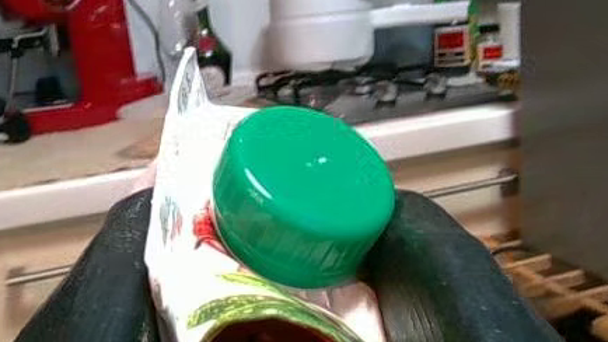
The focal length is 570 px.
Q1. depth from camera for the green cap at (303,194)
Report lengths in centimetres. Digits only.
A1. 8

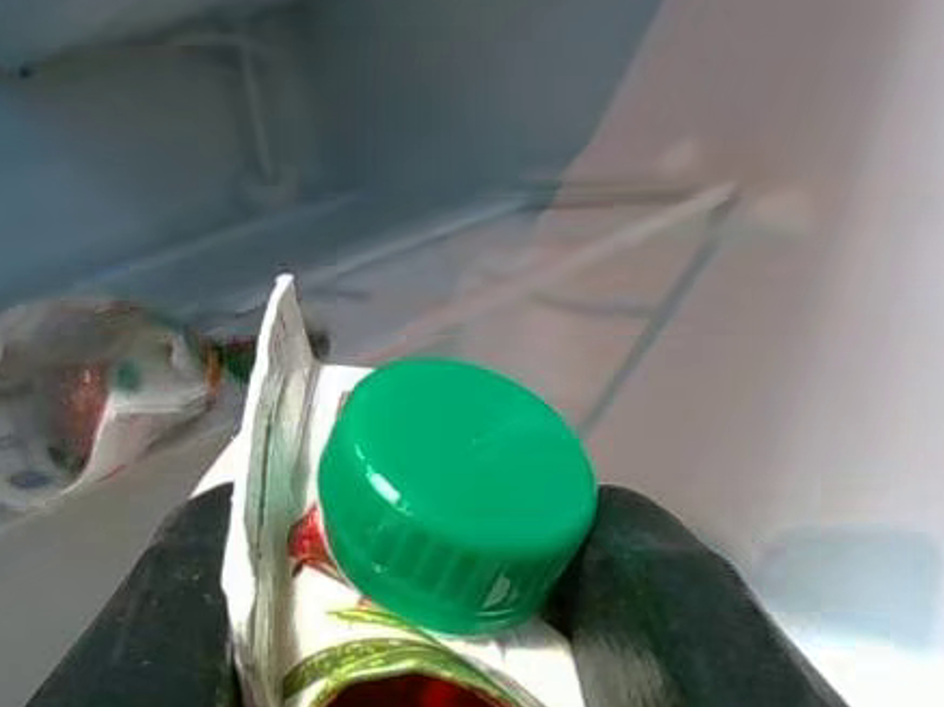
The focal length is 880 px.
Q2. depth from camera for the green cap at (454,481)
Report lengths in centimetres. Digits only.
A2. 8

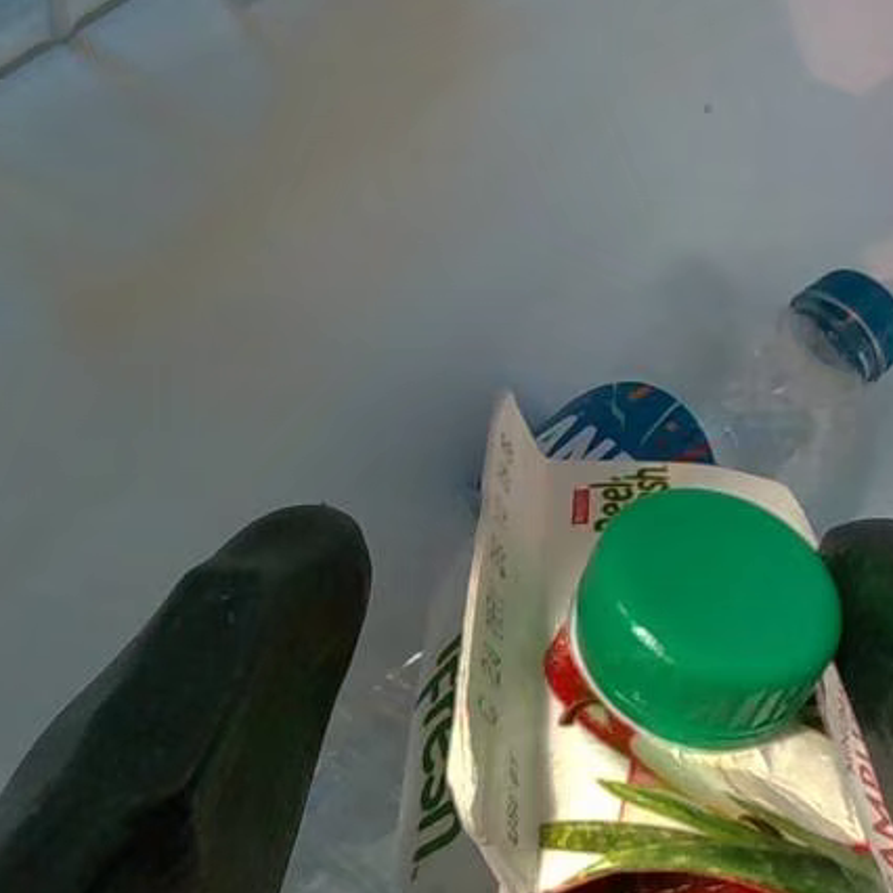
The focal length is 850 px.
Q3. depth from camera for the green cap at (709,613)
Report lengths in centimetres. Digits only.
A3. 8

